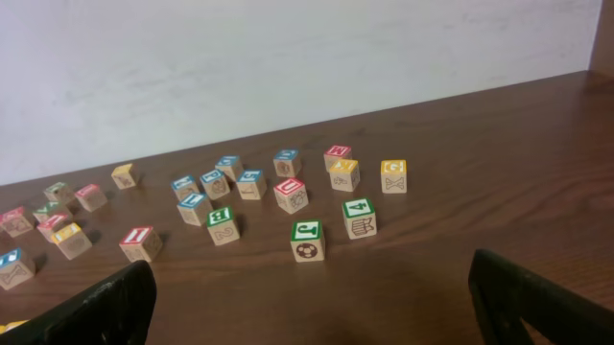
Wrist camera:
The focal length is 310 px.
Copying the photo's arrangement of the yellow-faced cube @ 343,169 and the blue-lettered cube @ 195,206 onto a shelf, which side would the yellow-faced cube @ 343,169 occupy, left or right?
right
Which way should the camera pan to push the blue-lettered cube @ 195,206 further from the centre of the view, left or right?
right
